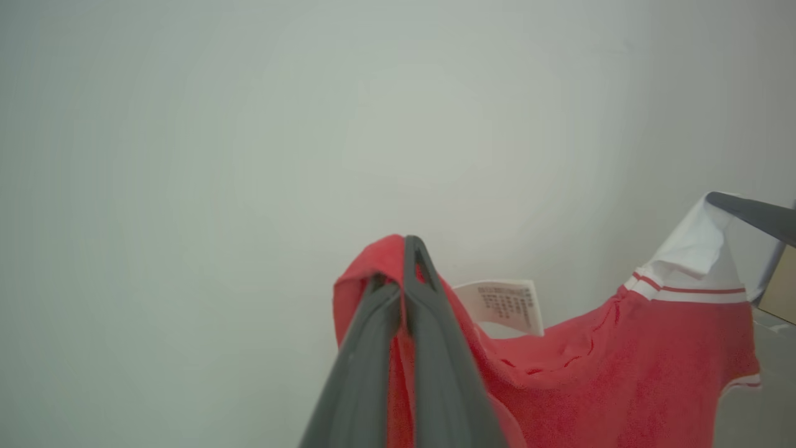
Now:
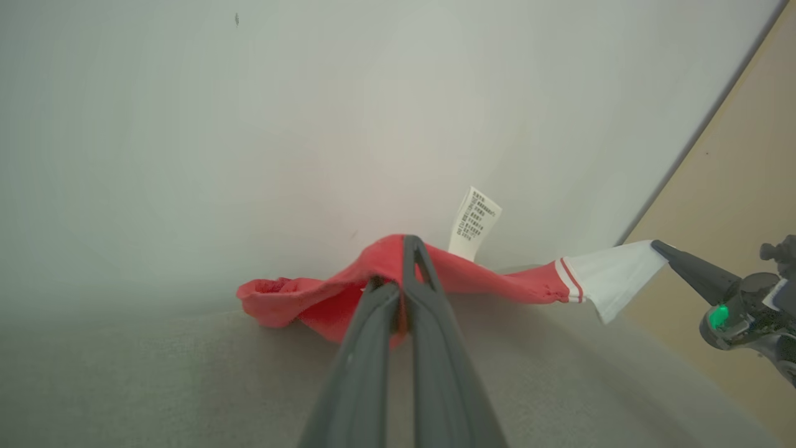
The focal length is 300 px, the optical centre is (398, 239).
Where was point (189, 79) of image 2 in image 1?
[299, 354]
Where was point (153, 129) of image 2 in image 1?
[285, 395]
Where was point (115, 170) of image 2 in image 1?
[269, 431]
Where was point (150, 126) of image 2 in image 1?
[282, 394]
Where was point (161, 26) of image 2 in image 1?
[271, 334]
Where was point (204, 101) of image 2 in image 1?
[313, 361]
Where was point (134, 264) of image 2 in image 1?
out of view
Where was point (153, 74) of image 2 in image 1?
[275, 364]
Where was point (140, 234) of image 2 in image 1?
out of view
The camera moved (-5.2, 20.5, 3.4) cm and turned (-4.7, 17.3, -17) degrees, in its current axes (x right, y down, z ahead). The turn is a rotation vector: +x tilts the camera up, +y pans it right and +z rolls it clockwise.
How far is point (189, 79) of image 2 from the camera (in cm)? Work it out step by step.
In image 1: (299, 354)
Lens distortion: too large to triangulate
Depth ≈ 27.2 cm
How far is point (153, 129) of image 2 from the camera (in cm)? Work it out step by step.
In image 1: (285, 395)
Lens distortion: too large to triangulate
Depth ≈ 27.5 cm
